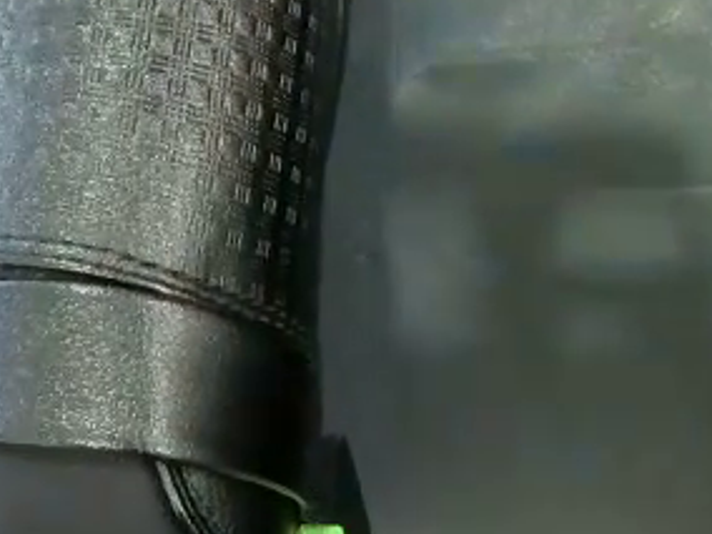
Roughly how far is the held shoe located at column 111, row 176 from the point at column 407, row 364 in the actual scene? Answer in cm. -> 15.3 centimetres
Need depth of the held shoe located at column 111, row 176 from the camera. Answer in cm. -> 10.7 centimetres
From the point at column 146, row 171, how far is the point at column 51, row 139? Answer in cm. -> 1.2 centimetres
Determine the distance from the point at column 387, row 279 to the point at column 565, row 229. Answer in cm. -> 4.9 centimetres
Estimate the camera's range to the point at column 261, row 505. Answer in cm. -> 11.3 centimetres
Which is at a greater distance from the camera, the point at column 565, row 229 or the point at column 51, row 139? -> the point at column 565, row 229
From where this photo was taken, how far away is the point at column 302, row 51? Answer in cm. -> 12.6 centimetres
